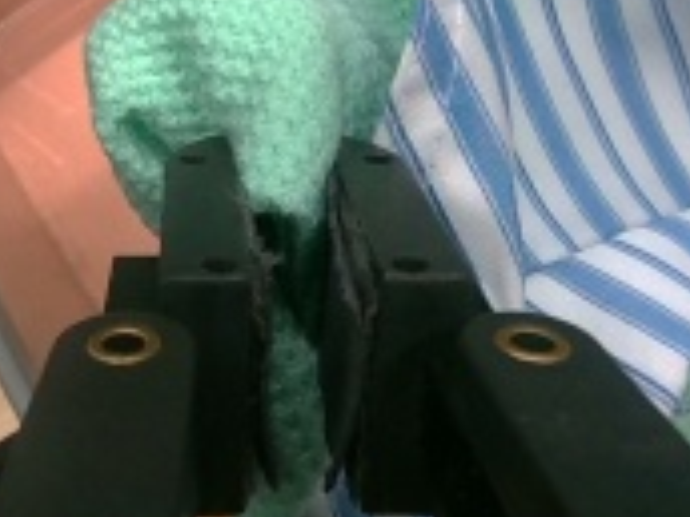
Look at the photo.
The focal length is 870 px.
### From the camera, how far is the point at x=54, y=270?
22.2 centimetres

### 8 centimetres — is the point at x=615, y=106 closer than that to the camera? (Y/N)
N

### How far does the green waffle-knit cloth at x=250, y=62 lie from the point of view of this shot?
8.5 centimetres

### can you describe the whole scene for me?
a black two-jaw gripper is in the foreground with some textured mint-green fabric bunched between its jaws. to the right there's a white cloth with blue stripes, and a pinkish-orange surface shows on the left. the picture is a bit blurry.

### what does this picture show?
it's a close-up of a dark gripper with green fabric between its fingers, next to some striped cloth.

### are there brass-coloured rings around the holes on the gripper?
yes, there's one on each side.

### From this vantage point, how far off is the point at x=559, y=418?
6.5 centimetres

